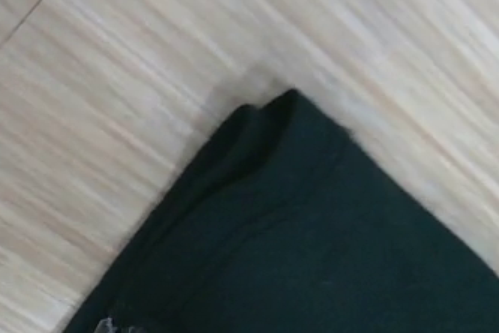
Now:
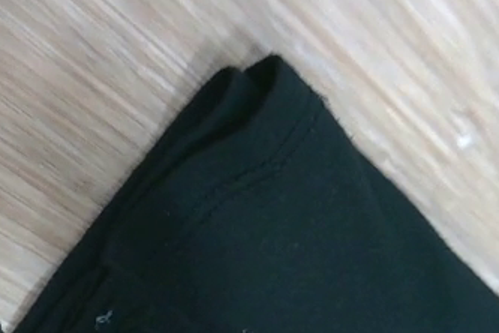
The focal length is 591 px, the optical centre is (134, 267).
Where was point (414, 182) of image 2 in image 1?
[470, 233]
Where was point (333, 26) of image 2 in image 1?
[381, 75]
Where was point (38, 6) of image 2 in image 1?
[74, 67]
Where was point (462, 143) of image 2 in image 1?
out of view
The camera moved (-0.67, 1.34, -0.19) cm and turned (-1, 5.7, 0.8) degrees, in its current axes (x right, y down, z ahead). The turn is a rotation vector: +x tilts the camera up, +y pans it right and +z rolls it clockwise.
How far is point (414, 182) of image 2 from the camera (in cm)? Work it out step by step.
Same point in image 1: (470, 233)
Lens distortion: small
Without the rotation = (470, 233) rotated by (1, -5.7, -0.8) degrees = (396, 220)
Disparity in y = 220 - 182 = 38 px
Pixels from centre = 220 - 267 = -47 px
Depth = (focal length · move down - pixels from centre · move ahead) / disparity = (591 · 1.34 - (-47) · (-0.19)) / 38 = (791.94 - 8.93) / 38 = 783.01 / 38 = 20.6 cm
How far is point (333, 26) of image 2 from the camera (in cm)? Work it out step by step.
Same point in image 1: (381, 75)
Lens distortion: small
Without the rotation = (381, 75) rotated by (1, -5.7, -0.8) degrees = (313, 68)
Disparity in y = 68 - 26 = 42 px
Pixels from centre = 68 - 267 = -199 px
Depth = (focal length · move down - pixels from centre · move ahead) / disparity = (591 · 1.34 - (-199) · (-0.19)) / 42 = (791.94 - 37.81) / 42 = 754.13 / 42 = 18.0 cm
